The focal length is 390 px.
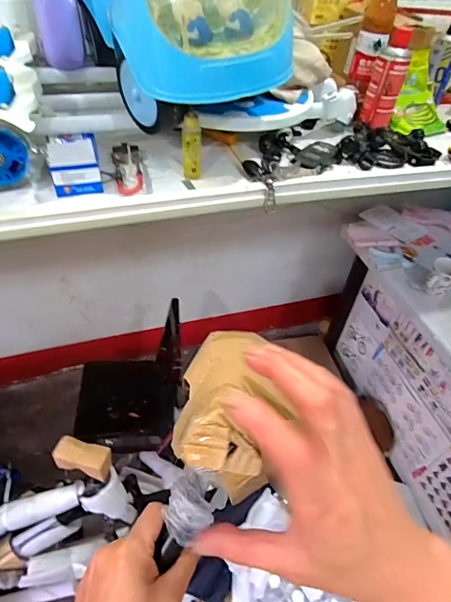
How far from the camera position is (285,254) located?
5.425 feet

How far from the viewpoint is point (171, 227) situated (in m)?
1.598

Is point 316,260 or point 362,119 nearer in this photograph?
point 362,119

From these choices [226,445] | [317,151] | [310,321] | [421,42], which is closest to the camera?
[226,445]

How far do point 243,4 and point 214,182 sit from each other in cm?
24.9

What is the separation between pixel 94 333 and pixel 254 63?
129.0 centimetres

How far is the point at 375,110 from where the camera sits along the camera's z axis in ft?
2.713

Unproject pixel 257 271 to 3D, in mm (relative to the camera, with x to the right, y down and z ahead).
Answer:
(140, -129, 1716)

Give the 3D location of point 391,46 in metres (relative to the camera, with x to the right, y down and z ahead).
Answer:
(0.327, -0.500, 0.776)

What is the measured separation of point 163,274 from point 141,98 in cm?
108.9

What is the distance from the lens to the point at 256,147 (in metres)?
0.767

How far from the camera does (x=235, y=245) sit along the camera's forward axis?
5.498 ft

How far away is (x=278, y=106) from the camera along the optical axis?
0.722 metres

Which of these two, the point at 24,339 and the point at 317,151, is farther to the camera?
the point at 24,339

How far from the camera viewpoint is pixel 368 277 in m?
1.533

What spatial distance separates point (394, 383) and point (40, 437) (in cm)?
142.4

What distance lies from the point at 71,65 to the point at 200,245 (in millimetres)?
932

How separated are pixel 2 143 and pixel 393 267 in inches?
42.78

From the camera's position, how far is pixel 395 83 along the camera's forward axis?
31.00 inches

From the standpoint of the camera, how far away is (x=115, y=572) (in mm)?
321

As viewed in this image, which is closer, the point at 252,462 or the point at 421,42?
the point at 252,462

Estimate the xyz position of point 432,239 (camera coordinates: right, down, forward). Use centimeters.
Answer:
(71.1, -21.3, 135.7)

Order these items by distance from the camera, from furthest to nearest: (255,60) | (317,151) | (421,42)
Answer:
1. (421,42)
2. (317,151)
3. (255,60)
